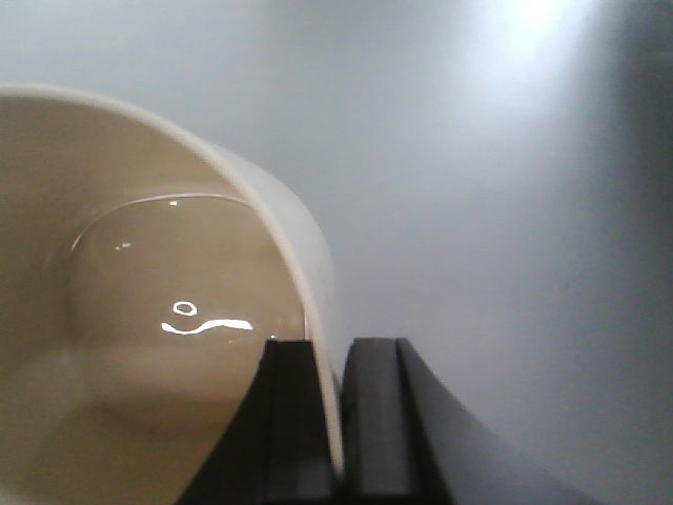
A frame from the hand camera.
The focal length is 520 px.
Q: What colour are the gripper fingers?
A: Black
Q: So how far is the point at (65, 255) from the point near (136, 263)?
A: About 0.9 inches
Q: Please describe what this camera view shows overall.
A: A round, pale container with a smooth rim fills much of the left side, and its inside shows a few bright reflections. Dark gripper fingers reach in from the bottom edge, overlapping the rim. Behind them is a plain, slightly shiny surface with a bright glare near the top.
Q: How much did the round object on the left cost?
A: Can't tell from the photo.
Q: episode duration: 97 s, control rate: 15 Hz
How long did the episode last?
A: The episode lasted 97 seconds.
